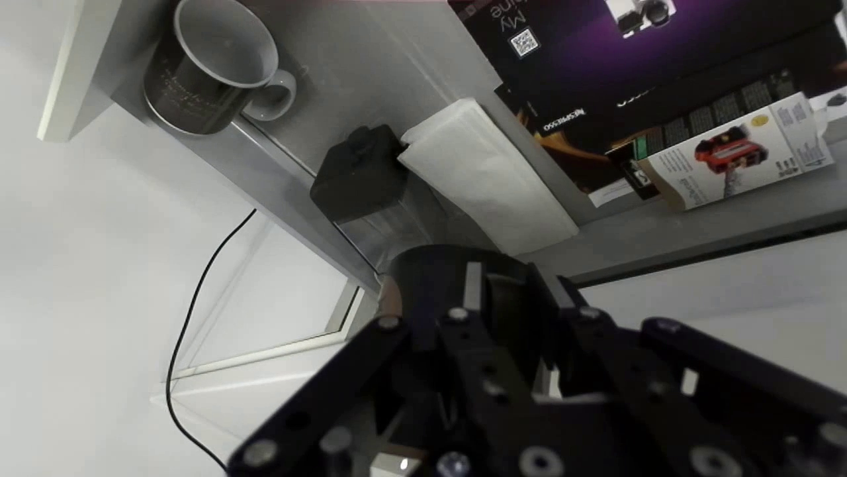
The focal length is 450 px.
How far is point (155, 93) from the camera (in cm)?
41.3
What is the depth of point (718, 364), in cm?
10.4
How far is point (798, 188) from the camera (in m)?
0.354
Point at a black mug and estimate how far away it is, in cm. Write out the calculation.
Location: (192, 80)
Opposite edges: (148, 67), (278, 67)
Apparent size = 278 - 148 = 130 px
True size ≈ 11.3 cm
Distance = focal length * true size / apparent size = 450 * 11.3 / 130 = 39.1 cm
